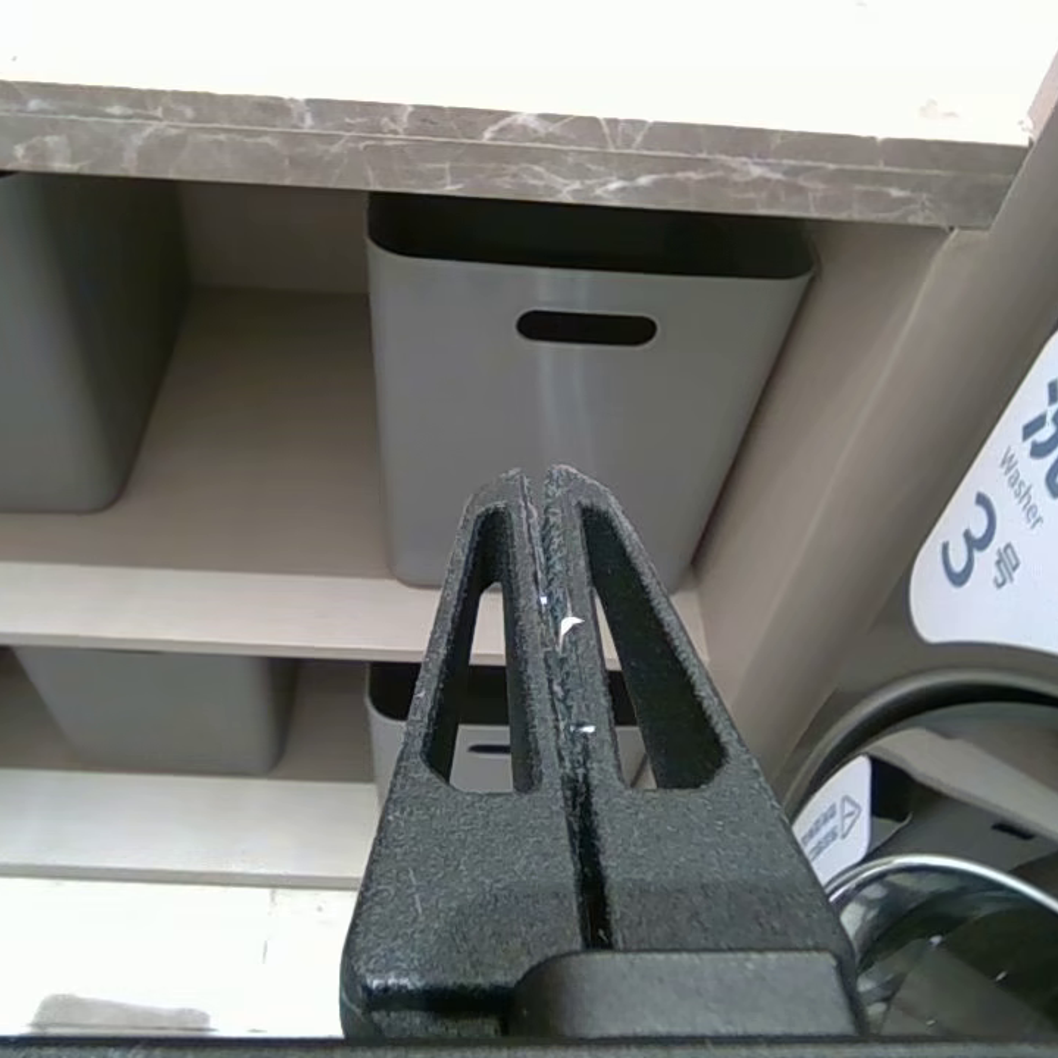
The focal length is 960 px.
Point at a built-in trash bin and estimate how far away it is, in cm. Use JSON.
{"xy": [576, 321], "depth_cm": 55.1}
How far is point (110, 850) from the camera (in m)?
1.008
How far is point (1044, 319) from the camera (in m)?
0.349
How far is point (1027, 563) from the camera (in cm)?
33.9
